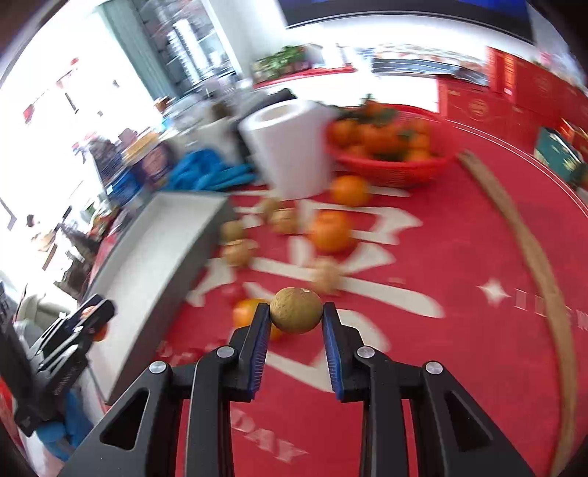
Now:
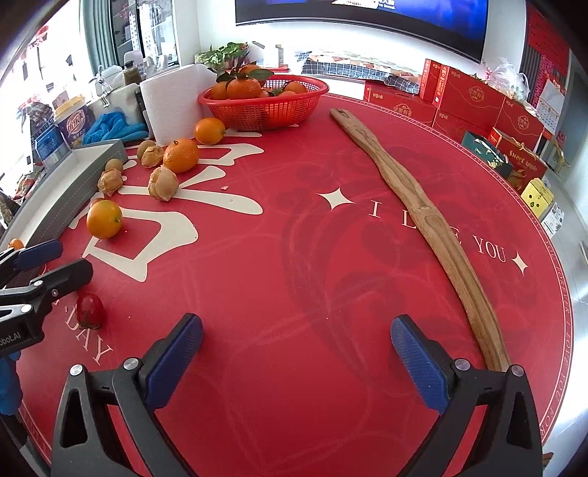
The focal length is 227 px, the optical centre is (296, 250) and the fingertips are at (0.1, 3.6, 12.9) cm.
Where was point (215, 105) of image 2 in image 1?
[357, 163]
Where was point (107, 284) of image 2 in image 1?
[284, 394]
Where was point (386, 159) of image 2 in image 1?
[523, 230]
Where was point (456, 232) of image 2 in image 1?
[569, 311]
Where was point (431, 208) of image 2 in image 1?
[557, 294]
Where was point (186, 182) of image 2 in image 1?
[345, 265]
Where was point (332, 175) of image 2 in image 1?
[484, 257]
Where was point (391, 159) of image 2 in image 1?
[526, 230]
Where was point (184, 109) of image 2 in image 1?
[309, 160]
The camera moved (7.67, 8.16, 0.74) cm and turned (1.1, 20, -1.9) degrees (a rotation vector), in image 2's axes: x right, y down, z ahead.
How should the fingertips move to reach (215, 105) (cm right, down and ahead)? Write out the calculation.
Same point in image 1: (357, 163)
Lens distortion: too large to triangulate
Depth ≈ 19.9 cm
Right of the camera ≈ -8.8 cm
Down from the camera ≈ -15.8 cm
From the fingertips = (right, down, depth) − fingertips = (-8.8, -15.8, 19.9) − (0.1, 3.6, 12.9) = (-8.9, -19.4, 7.0) cm
Would closing now pinch that exact spot? no
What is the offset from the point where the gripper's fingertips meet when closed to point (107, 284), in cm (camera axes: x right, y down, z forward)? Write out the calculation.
Same point in image 1: (284, 394)
Lens distortion: too large to triangulate
Depth ≈ 12.3 cm
Right of the camera ≈ -14.0 cm
Down from the camera ≈ 2.5 cm
From the fingertips = (right, down, depth) − fingertips = (-14.0, 2.5, 12.3) − (0.1, 3.6, 12.9) = (-14.1, -1.1, -0.6) cm
Would closing now pinch that exact spot? no
